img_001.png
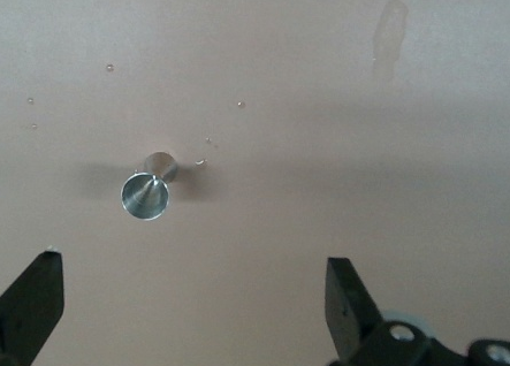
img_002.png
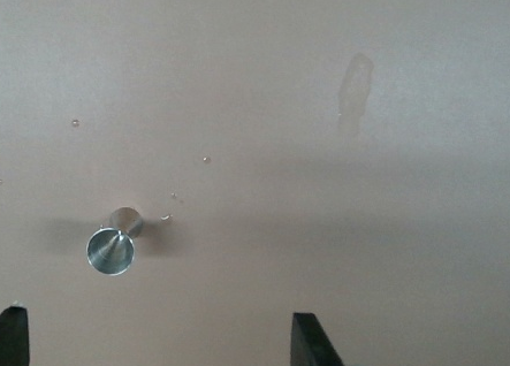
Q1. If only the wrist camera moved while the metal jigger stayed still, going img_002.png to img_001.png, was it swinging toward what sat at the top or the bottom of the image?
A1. the bottom

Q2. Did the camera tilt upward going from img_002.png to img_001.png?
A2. no

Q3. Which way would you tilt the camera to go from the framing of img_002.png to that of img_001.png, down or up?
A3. down

